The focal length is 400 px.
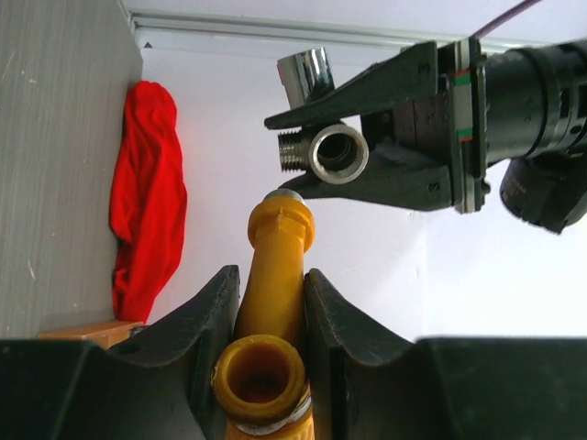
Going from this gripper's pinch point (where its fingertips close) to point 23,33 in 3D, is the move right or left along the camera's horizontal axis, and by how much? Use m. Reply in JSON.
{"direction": "left", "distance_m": 0.241}

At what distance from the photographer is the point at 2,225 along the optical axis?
333 mm

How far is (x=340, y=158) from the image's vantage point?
18.3cm

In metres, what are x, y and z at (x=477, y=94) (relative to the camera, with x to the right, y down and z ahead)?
(0.080, -0.054, 0.176)

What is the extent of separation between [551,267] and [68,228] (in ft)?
2.97

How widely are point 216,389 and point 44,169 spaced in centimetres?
41.5

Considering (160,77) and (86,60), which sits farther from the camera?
(160,77)

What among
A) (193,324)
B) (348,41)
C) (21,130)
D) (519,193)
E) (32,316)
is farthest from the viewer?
(348,41)

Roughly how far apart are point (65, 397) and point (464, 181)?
0.19m

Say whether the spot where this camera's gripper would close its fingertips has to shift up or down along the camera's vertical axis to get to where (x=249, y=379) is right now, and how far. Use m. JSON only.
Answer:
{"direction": "down", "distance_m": 0.019}

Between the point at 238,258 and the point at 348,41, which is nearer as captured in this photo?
the point at 238,258

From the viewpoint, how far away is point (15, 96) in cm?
34.6

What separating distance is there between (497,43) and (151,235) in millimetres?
814

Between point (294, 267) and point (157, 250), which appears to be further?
point (157, 250)

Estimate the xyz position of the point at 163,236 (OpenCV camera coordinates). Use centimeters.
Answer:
(-22.1, 2.7, 66.4)

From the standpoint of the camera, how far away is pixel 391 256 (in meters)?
0.81

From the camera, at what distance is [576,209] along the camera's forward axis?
0.835ft

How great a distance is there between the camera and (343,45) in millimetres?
847

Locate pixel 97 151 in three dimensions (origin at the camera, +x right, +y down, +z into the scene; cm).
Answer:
(-27.9, -9.7, 55.2)

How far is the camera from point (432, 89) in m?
0.17

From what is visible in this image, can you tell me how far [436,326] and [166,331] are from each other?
2.633 ft

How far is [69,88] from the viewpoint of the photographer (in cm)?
45.3

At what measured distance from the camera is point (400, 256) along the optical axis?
808 mm

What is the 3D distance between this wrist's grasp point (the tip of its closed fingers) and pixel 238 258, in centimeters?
61.7

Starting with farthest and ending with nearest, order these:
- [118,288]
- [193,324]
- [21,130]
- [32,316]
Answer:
[118,288]
[32,316]
[21,130]
[193,324]

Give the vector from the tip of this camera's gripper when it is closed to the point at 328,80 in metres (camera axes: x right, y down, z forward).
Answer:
(0.028, -0.093, 0.062)

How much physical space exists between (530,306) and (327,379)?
0.92m
